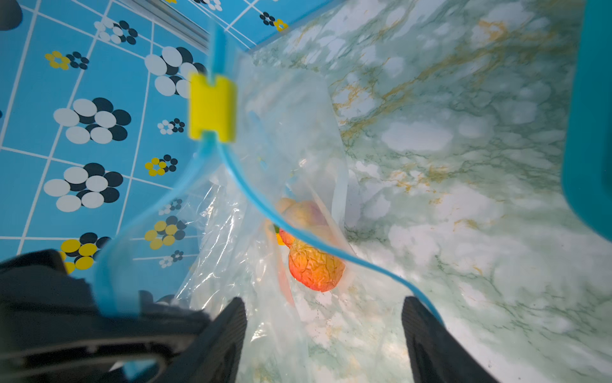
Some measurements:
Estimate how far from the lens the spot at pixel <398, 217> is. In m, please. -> 0.267 m
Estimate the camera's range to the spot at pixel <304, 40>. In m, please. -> 0.450 m
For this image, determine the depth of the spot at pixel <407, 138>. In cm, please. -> 27.7 cm
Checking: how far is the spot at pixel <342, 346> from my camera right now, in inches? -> 11.2 in
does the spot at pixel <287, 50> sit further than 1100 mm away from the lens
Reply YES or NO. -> NO
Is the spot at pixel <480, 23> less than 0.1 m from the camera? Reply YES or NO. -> NO
